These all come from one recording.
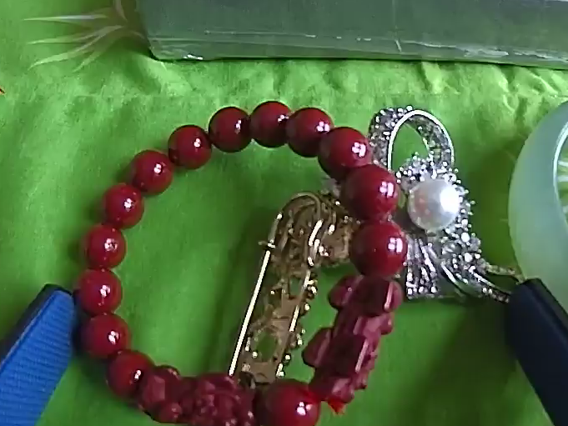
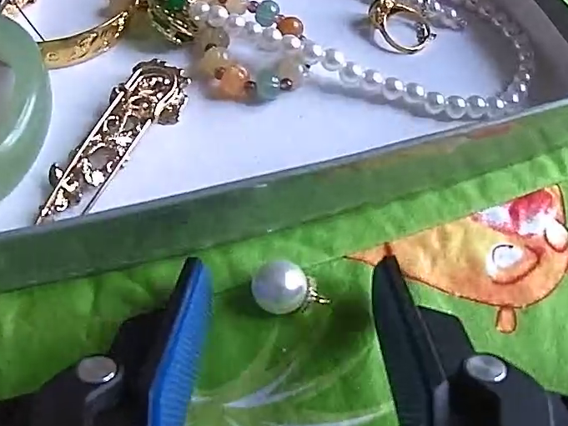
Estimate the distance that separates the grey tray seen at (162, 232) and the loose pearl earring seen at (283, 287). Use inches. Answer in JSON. {"result_in": 1.2}
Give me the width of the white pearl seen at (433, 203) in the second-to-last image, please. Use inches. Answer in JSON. {"result_in": 0.5}
